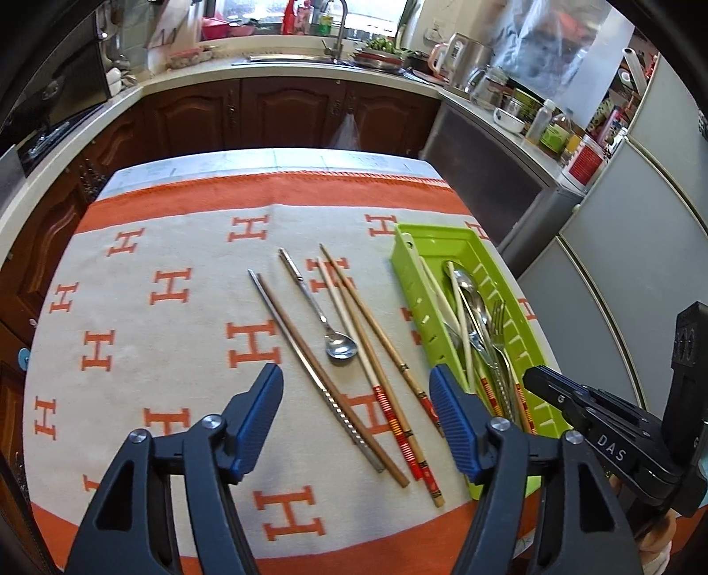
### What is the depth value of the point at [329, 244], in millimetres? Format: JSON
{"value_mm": 311}

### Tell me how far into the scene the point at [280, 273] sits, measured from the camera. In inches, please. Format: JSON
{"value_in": 10.8}

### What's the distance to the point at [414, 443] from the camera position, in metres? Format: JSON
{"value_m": 0.199}

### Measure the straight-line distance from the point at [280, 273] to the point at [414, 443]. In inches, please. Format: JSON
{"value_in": 8.1}

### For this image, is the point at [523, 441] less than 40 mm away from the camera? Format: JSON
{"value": false}

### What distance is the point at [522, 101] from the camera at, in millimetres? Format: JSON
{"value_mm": 637}

